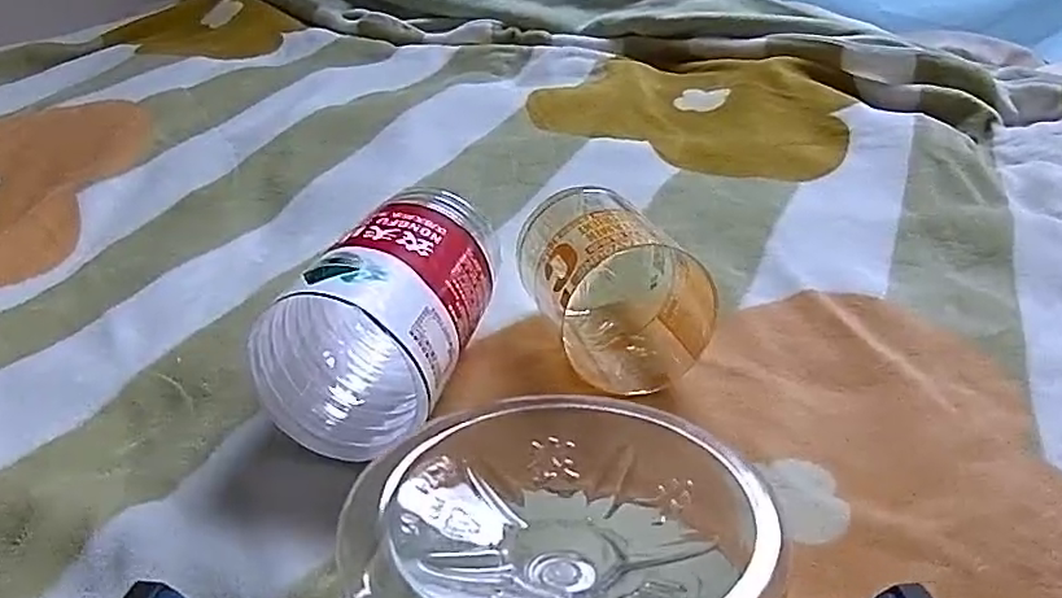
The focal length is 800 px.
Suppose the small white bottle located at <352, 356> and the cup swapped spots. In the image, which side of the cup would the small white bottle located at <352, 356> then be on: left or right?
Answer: Right.
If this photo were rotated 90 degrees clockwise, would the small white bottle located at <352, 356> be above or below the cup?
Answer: Above.
